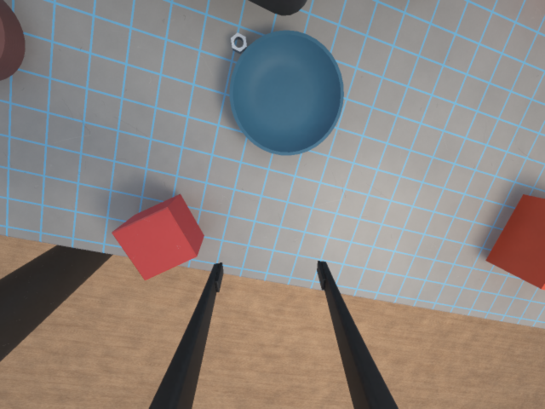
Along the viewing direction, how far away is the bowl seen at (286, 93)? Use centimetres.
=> 24.0
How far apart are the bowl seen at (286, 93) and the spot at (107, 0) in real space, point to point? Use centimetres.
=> 16.4
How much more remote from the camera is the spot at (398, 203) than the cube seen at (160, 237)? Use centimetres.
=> 7.5
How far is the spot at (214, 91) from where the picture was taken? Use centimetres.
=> 23.5
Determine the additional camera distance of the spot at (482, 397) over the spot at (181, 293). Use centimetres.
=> 36.6
